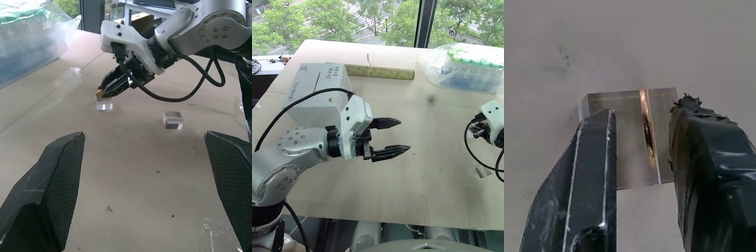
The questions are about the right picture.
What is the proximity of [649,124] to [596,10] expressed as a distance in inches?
2.09

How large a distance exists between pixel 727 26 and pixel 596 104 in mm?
72

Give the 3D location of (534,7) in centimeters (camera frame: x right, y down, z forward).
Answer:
(-3.5, -4.3, 13.2)

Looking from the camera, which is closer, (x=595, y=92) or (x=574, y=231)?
(x=574, y=231)

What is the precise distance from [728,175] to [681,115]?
2.5 cm

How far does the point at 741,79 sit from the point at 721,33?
21 millimetres

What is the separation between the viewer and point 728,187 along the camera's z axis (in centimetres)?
6.6

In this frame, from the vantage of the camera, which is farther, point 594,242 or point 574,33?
point 574,33

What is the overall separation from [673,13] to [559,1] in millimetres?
46

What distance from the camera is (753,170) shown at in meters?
0.069

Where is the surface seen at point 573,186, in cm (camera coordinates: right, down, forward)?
(-1.0, 1.1, 6.8)

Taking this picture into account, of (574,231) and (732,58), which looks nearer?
(574,231)

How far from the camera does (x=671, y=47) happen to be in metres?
0.148

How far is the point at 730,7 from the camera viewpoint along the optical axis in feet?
0.536

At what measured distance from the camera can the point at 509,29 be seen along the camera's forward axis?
12.8 cm

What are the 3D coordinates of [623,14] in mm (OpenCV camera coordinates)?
(-3, -43, 144)

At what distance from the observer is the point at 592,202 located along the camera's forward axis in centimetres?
6.5

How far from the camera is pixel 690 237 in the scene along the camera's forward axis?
79mm

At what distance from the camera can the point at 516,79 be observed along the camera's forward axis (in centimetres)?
12.6

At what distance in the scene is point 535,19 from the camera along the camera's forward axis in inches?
5.18

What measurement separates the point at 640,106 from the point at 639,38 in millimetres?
37
